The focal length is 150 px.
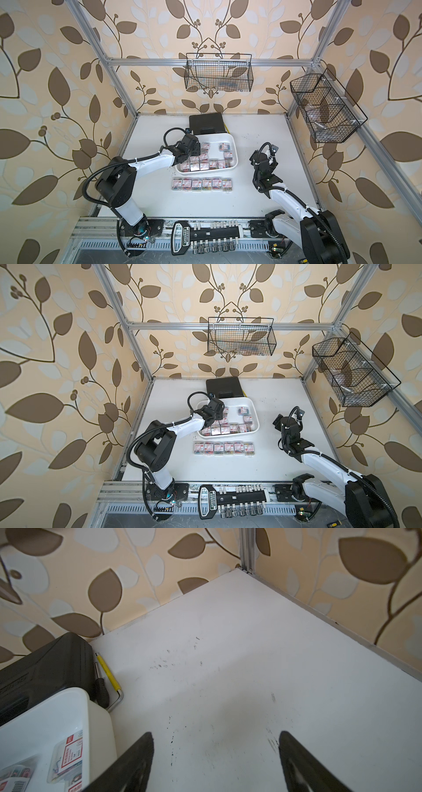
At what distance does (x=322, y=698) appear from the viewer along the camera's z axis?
21.1 centimetres

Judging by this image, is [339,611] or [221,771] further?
[339,611]

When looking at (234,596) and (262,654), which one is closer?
(262,654)

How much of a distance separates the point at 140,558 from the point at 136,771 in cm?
46.7

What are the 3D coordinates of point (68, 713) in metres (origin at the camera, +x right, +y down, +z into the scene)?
(-0.236, 0.085, 0.238)

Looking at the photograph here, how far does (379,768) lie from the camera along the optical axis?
0.517ft

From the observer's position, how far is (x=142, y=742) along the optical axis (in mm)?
85

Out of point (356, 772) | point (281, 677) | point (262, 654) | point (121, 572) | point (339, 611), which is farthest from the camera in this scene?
point (121, 572)

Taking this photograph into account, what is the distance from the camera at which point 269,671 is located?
254 mm

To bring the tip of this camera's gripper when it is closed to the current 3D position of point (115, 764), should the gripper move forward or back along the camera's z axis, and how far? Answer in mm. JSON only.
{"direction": "back", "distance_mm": 26}

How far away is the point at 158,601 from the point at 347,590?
0.484 meters

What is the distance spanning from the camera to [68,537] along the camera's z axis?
1.038 ft

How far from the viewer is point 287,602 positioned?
338mm

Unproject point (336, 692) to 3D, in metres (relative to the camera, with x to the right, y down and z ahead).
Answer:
(0.175, 0.047, 0.210)

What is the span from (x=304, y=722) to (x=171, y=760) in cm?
18.8

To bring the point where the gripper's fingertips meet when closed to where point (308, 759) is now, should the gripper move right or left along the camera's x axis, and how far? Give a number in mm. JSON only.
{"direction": "right", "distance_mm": 45}

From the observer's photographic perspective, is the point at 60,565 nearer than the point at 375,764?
No

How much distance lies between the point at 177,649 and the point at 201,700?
0.444 feet

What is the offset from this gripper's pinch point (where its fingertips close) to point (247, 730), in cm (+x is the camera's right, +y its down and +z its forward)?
(4.6, 4.5, 11.3)

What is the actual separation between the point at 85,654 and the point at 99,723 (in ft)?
0.713

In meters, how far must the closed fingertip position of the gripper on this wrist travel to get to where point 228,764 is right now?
0.124

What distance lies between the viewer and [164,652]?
0.340 meters

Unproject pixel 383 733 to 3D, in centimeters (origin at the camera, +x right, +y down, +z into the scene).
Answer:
(19.9, 8.4, 17.3)

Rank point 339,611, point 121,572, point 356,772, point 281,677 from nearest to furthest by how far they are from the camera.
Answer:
point 356,772
point 281,677
point 339,611
point 121,572

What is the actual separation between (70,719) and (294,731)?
348 mm

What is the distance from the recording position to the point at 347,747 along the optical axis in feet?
0.568

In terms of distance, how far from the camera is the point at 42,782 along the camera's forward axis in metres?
0.223
